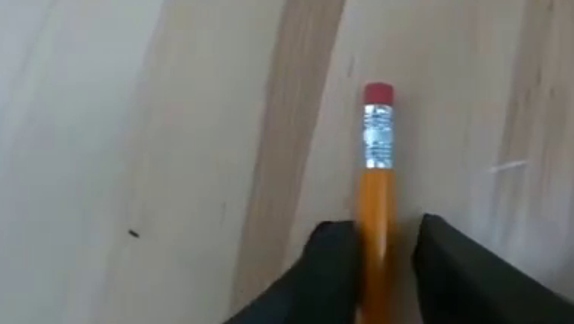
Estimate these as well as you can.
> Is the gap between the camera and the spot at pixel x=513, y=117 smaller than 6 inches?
Yes
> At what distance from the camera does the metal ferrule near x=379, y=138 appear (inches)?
Its depth is about 3.8 inches.
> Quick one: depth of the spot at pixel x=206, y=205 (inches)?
It's about 4.0 inches away.
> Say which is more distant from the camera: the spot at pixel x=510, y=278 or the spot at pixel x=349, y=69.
The farther one is the spot at pixel x=349, y=69.
